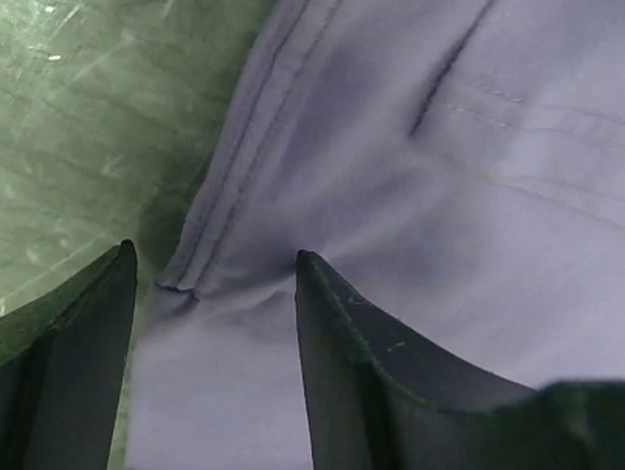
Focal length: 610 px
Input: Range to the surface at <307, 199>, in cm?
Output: Close to 15.4 centimeters.
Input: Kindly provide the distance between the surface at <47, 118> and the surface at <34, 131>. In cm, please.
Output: It's about 0.5 centimeters.
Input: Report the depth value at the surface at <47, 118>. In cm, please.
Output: I'd say 13.2 centimeters.
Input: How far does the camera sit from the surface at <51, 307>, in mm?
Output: Somewhere near 99 millimeters.
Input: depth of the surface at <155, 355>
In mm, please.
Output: Depth: 178 millimeters.
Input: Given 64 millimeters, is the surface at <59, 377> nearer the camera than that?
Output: no
